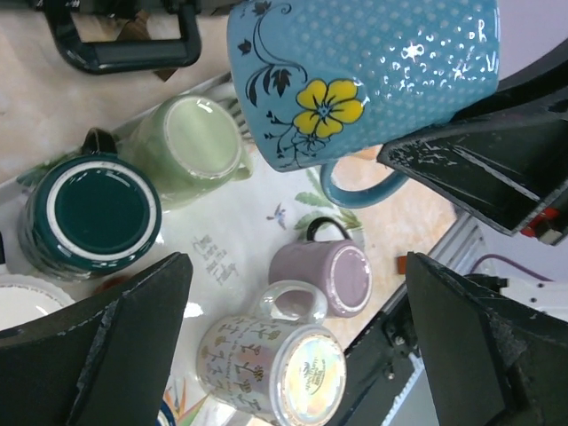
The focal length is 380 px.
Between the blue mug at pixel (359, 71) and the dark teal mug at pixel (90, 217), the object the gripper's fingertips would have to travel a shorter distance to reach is the blue mug.
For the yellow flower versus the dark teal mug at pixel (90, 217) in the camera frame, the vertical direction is up.
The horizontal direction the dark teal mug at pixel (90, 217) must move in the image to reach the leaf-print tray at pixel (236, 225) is right.
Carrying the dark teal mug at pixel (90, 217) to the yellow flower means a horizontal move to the right in the frame.
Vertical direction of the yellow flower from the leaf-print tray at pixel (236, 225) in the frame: up
